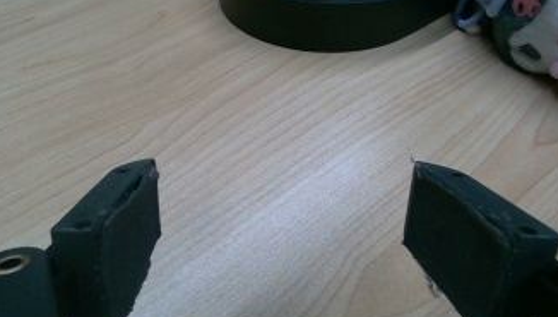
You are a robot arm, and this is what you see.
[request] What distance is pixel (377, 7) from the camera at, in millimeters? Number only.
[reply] 211
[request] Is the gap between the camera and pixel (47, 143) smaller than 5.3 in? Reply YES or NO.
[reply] NO
